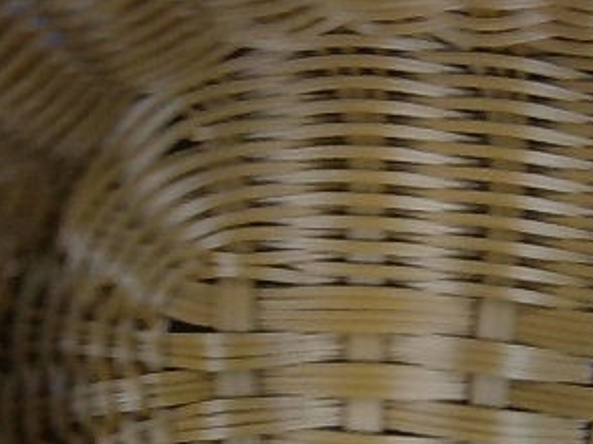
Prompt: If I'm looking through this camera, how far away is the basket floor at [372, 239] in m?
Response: 0.226

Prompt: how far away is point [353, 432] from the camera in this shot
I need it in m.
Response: 0.225

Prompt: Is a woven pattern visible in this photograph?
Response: Yes, a woven pattern is visible.

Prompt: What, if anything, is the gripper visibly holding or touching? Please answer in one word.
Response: Nothing

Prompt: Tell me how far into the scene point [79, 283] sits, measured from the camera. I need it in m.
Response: 0.230

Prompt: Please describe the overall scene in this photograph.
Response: The photograph presents a close view of a tan, wicker-like surface that fills the frame and appears to be the inside of a basket. Thin strands curve across the upper part, while wider flat bands interlace along the bottom. The left side is darker and blurred, and no separate objects are evident.

